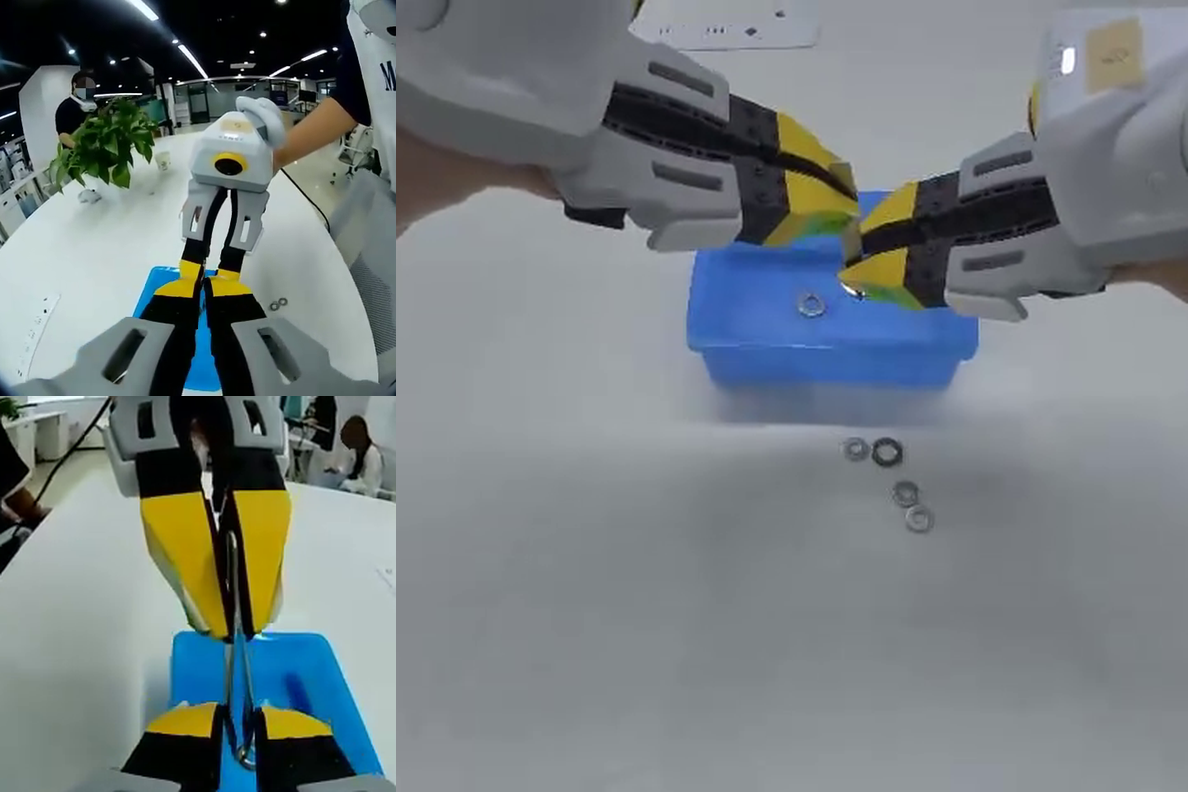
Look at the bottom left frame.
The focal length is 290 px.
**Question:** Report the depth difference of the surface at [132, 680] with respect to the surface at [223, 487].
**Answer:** 13.6 cm

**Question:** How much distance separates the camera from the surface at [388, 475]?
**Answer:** 204.0 cm

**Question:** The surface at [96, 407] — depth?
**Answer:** 348.6 cm

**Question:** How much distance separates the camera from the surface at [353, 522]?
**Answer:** 59.7 cm

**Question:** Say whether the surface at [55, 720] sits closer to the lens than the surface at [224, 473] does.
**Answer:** No

